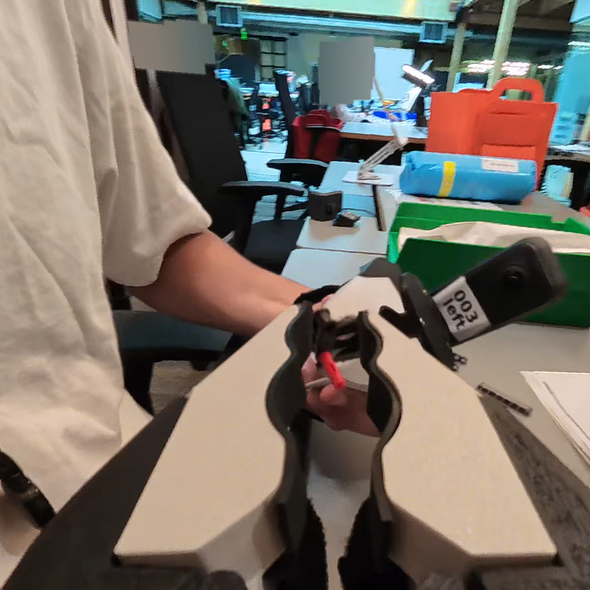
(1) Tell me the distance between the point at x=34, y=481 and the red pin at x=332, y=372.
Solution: 19.2 cm
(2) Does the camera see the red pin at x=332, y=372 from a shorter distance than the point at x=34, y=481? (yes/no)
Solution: yes
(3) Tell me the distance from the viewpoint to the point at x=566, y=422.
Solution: 35.3 cm
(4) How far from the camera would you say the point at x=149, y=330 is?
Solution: 53.6 cm
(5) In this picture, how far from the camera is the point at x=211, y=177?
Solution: 137.1 cm
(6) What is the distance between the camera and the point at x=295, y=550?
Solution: 23.5 cm
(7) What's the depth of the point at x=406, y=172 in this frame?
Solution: 126.0 cm
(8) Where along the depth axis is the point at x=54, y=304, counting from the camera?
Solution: 27.2 cm
